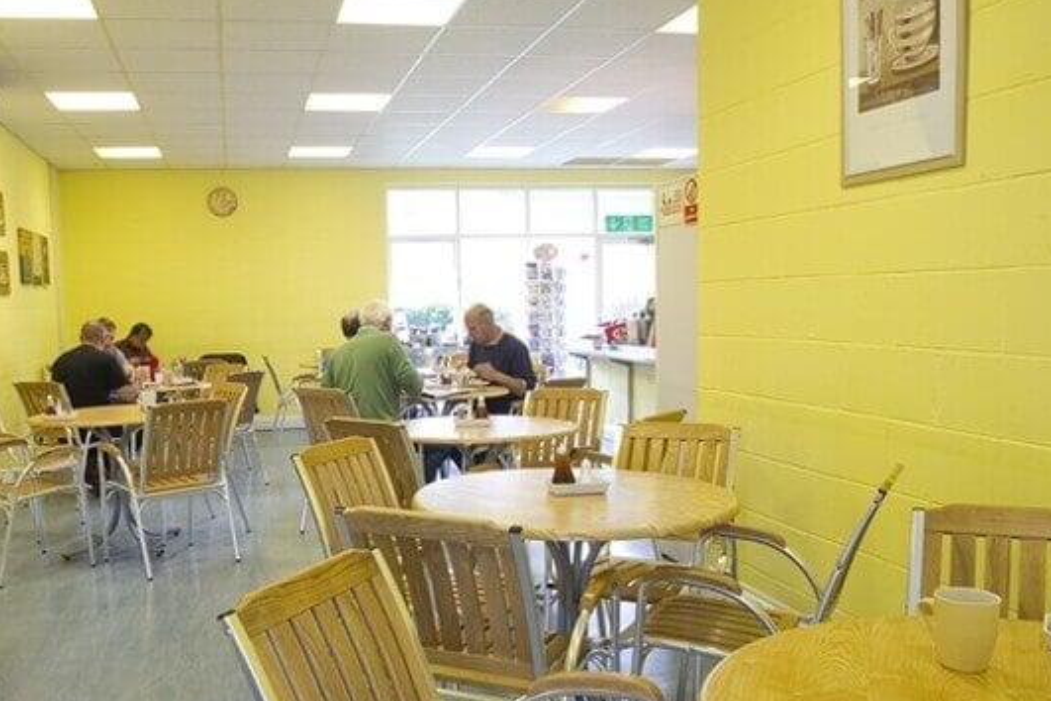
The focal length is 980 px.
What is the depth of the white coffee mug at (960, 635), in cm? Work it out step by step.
Edge pixels: (960, 585), (960, 673)
Physical span ≈ 12.6 cm
Apparent span = 673 - 585 = 88 px
Depth = focal length × physical span / apparent span = 980 × 12.6 / 88 = 140.3 cm
